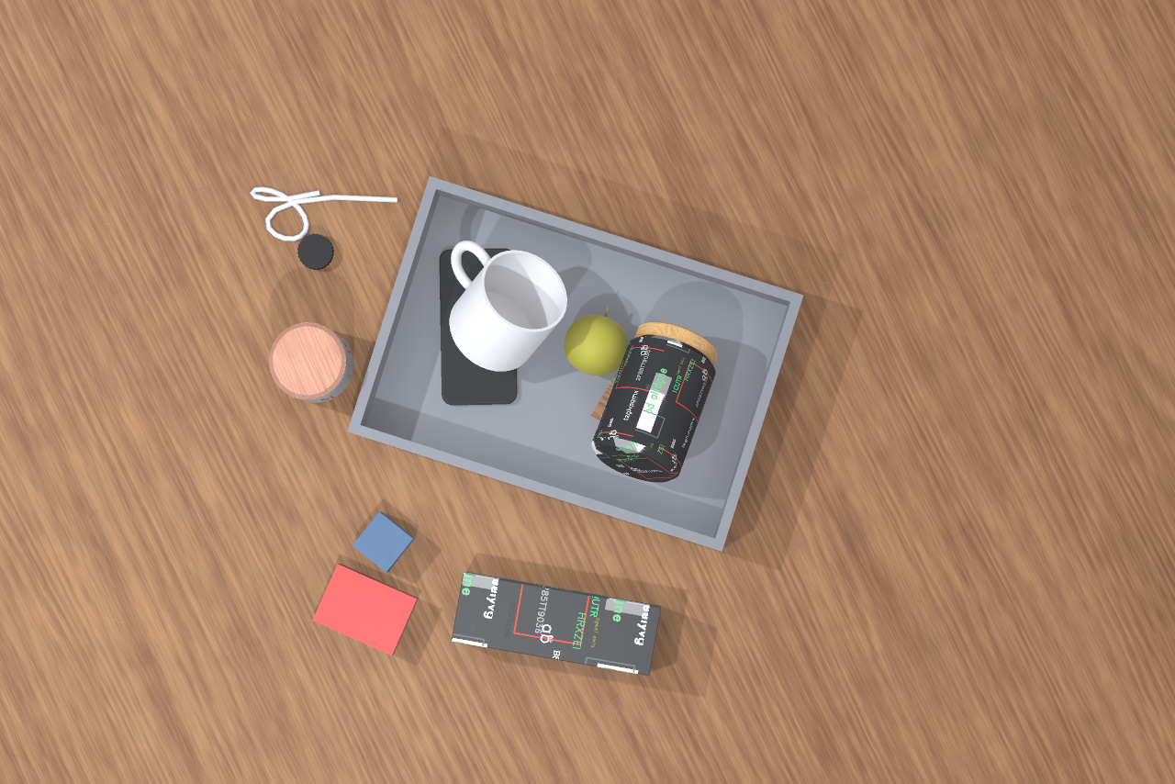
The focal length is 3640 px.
Find the depth of the cap at (315, 252).
[a] 613 centimeters
[b] 358 centimeters
[b]
camera to the block at (365, 609) distance pls
[a] 187 centimeters
[b] 99 centimeters
[c] 355 centimeters
[d] 52 centimeters
[c]
Camera-to-jar at (655, 402) range?
[a] 123 centimeters
[b] 347 centimeters
[c] 207 centimeters
[d] 584 centimeters
[b]
distance from camera to point (306, 341)?
[a] 159 centimeters
[b] 348 centimeters
[b]
What's the distance to point (44, 5) from the camera position?
[a] 361 centimeters
[b] 731 centimeters
[a]
